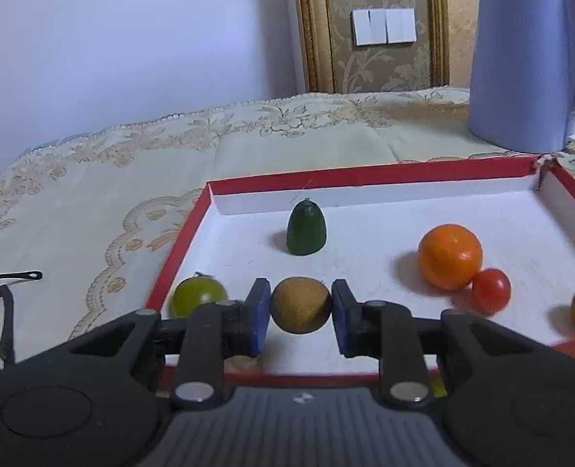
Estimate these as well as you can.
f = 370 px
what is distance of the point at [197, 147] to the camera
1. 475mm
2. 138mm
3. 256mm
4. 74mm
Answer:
1
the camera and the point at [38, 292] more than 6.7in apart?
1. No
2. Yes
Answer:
2
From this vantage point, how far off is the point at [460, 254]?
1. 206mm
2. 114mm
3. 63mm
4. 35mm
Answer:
1
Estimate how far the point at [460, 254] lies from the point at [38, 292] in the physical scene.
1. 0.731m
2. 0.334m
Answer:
2
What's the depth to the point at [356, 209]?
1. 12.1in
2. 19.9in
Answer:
1
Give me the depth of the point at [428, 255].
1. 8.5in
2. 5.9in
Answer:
1
